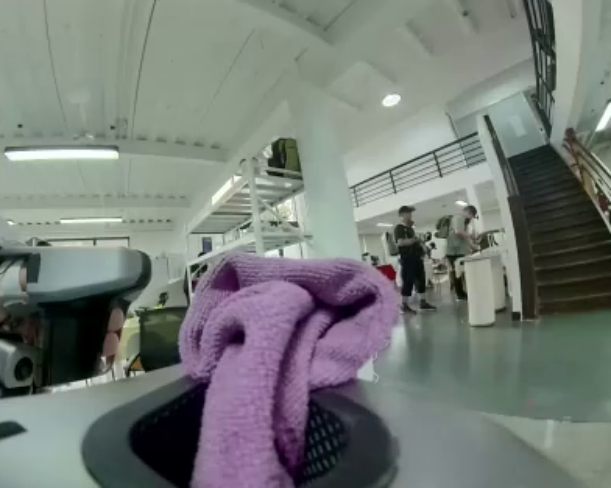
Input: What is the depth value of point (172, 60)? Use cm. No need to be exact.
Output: Close to 139 cm.
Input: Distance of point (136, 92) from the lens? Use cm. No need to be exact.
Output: Estimated at 155 cm.
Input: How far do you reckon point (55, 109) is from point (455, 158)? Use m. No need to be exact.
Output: Just about 8.44 m.
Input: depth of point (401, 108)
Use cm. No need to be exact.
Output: It's about 699 cm away.
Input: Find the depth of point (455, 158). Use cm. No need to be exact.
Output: Maybe 632 cm.
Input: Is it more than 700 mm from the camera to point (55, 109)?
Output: Yes.
